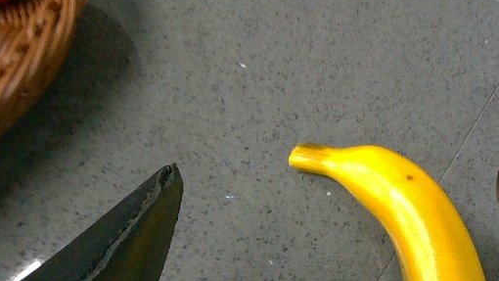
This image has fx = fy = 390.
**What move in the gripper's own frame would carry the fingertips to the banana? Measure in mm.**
60mm right, 96mm down, 37mm forward

